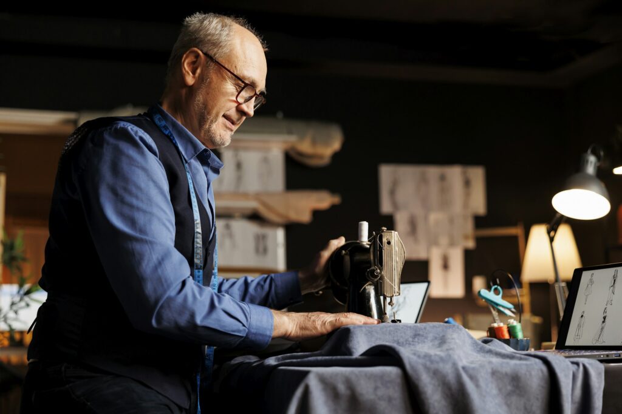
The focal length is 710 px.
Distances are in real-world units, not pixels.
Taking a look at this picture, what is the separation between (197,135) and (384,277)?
60cm

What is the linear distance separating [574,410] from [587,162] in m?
1.38

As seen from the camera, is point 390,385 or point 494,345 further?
point 494,345

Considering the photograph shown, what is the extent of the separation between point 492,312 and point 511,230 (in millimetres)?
4076

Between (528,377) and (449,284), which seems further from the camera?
(449,284)

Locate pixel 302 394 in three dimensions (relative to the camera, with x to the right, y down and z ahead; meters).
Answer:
(-0.01, 0.32, 1.23)

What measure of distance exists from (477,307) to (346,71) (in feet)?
7.47

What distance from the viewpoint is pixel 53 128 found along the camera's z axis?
536 centimetres

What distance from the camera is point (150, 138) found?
5.21 feet

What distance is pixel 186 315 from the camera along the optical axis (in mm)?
1414

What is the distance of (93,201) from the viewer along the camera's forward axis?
1483 mm

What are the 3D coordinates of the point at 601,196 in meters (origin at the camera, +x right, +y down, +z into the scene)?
(0.98, -0.03, 2.42)

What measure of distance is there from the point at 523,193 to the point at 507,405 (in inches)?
207

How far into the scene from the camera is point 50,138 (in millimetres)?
5418

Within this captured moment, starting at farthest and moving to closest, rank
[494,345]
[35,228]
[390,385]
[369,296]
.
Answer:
[35,228] → [369,296] → [494,345] → [390,385]

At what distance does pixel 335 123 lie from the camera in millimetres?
5895

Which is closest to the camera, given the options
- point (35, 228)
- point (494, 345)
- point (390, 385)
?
point (390, 385)

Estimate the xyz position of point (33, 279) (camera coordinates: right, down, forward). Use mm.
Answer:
(-2029, 531, 5227)

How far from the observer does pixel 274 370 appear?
4.54 ft

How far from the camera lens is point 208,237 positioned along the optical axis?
5.65ft

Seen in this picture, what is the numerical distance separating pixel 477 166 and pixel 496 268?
2.93ft

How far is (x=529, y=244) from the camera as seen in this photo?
5598 mm
